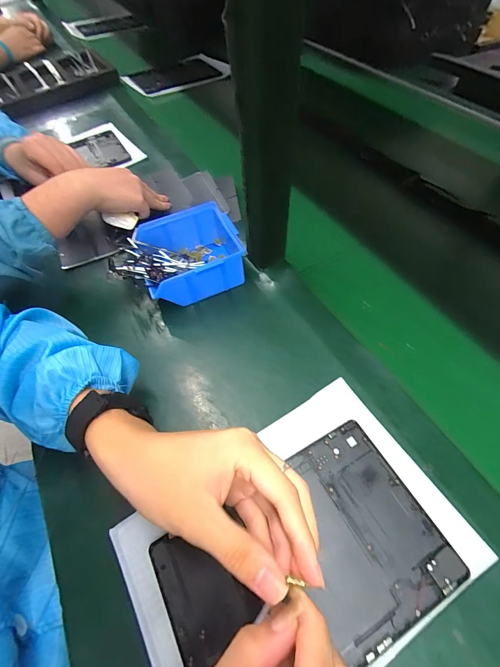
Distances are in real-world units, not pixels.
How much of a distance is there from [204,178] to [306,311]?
1.161 feet

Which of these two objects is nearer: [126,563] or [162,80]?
[126,563]

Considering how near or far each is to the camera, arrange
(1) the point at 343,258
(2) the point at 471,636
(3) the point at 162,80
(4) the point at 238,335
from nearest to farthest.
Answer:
(2) the point at 471,636
(4) the point at 238,335
(1) the point at 343,258
(3) the point at 162,80

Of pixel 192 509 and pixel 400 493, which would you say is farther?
pixel 400 493

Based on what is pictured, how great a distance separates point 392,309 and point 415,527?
255 mm

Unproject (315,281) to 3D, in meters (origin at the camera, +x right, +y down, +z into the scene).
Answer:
(0.096, -0.075, 0.460)

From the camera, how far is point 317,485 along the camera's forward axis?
0.31 meters

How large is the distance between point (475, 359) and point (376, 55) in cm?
108.8

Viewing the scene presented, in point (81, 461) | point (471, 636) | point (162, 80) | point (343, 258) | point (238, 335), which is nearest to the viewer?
point (471, 636)

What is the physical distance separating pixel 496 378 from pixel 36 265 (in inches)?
23.29

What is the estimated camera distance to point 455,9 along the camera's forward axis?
75.6 centimetres

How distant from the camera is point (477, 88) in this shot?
0.66m

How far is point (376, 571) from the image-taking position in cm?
27.3

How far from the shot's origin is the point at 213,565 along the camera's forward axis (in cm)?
27.8

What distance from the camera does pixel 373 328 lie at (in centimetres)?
41.2

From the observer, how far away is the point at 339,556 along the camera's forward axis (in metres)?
0.28

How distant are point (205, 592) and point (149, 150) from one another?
0.76 meters

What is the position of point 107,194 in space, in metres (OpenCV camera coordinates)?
(-0.206, -0.201, 0.455)

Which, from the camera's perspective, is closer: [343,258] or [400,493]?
[400,493]

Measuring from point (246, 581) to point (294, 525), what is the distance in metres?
0.04

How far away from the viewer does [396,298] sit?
0.44 meters

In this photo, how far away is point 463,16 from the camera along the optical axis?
0.77 m

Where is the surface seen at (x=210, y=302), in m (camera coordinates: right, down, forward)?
(-0.057, -0.045, 0.452)
